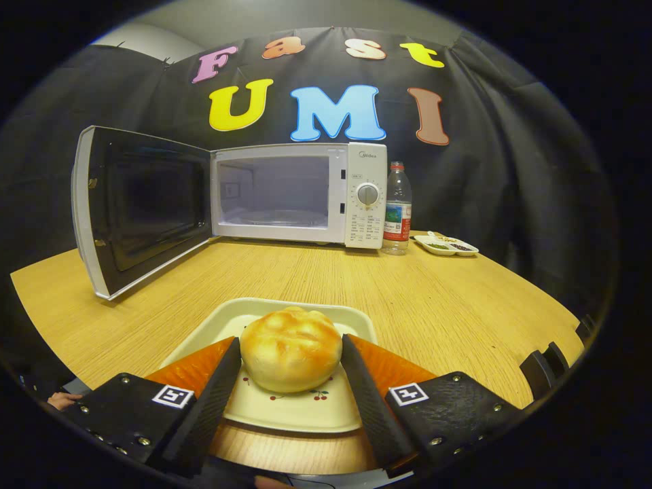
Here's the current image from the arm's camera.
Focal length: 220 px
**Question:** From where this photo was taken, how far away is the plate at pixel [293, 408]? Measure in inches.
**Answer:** Looks like 4.1 inches.

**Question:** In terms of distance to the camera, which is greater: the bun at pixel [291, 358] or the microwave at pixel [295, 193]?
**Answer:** The microwave is further.

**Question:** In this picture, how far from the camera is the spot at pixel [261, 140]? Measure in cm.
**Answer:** I'd say 75.9 centimeters.

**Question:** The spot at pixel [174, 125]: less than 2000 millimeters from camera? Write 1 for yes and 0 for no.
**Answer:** 1

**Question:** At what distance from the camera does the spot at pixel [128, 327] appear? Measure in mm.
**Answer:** That's 156 millimeters.

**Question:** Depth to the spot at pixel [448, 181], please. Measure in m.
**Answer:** I'd say 0.732 meters.

